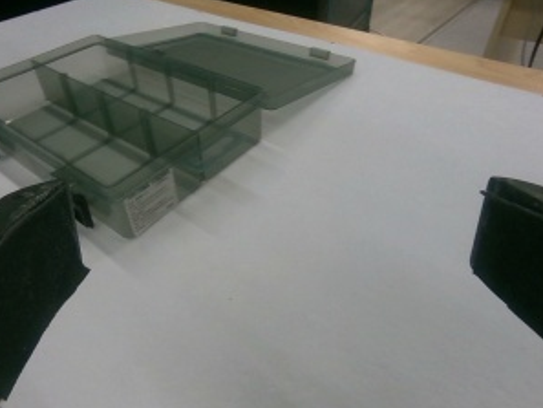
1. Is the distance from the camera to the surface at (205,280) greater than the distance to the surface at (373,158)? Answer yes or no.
No.
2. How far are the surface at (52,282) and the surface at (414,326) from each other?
That's roughly 6.3 inches.
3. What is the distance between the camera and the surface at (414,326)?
Roughly 7.3 inches from the viewpoint.
